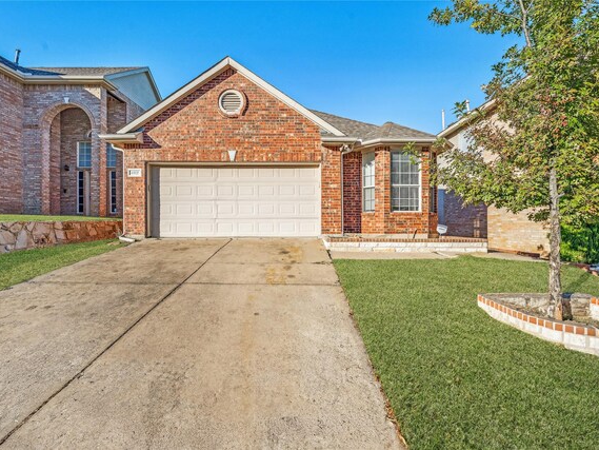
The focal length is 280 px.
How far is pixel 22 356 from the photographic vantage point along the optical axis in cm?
300

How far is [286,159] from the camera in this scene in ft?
29.8

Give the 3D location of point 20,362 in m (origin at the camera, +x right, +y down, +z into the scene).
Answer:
(-2.90, 1.42, 2.91)

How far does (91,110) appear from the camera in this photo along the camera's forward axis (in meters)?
14.0

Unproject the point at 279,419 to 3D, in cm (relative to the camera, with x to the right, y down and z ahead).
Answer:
(-16, 151, 218)

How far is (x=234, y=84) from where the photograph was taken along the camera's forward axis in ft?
30.2

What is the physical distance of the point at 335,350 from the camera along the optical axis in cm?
309

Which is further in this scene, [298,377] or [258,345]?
[258,345]

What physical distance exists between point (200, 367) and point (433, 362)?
230 centimetres

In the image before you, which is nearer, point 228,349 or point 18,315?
point 228,349

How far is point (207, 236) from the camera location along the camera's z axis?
935 cm

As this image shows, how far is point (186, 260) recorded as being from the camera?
6531 millimetres

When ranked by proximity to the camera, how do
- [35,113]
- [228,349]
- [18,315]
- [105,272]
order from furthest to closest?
[35,113]
[105,272]
[18,315]
[228,349]

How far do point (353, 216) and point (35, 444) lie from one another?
29.2 feet

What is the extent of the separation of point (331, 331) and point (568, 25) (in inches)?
188

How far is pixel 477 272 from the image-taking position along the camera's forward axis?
5.77m

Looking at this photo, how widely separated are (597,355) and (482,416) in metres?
2.01

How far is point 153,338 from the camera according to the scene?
330 centimetres

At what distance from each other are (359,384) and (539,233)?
997 cm

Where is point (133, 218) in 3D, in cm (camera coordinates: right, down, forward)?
(-538, -21, 906)

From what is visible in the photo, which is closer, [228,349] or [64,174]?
[228,349]

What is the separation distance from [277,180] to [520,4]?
6.90 meters

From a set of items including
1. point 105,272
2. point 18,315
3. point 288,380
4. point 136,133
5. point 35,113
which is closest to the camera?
point 288,380
